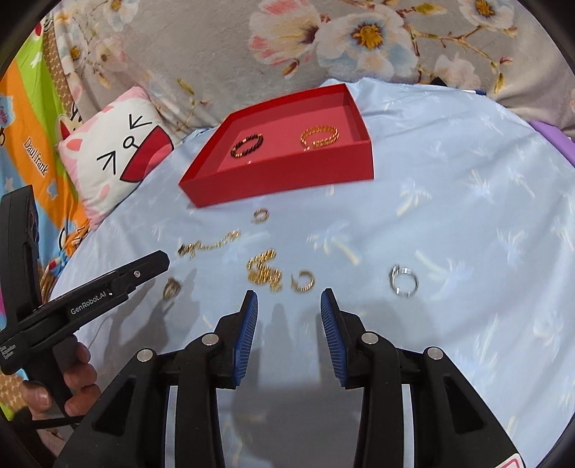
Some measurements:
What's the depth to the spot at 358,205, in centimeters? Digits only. 20.8
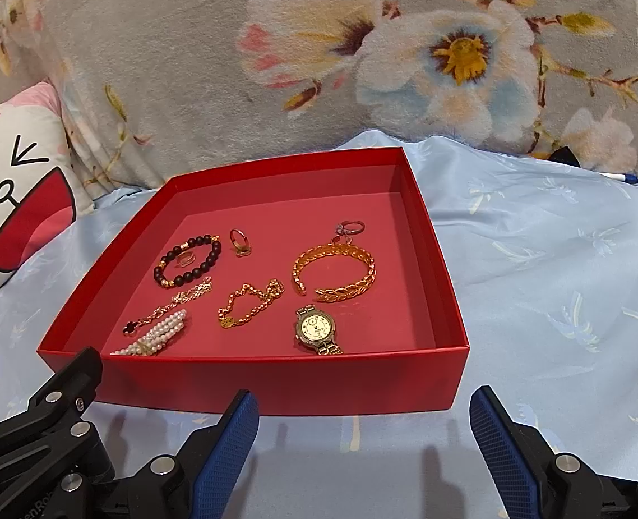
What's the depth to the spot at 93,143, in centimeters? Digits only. 48.8
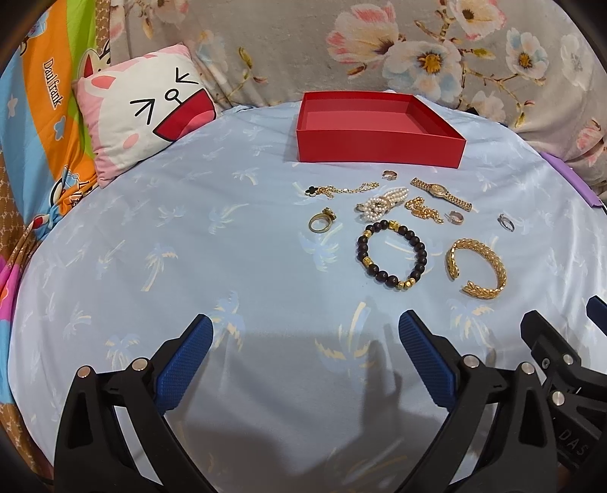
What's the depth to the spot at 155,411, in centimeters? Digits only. 4.3
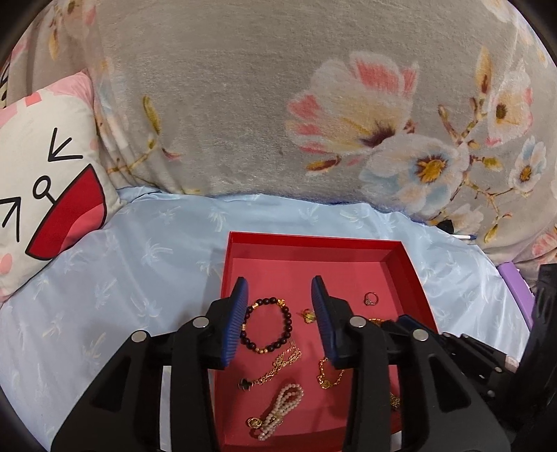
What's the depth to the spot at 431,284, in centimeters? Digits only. 28.0
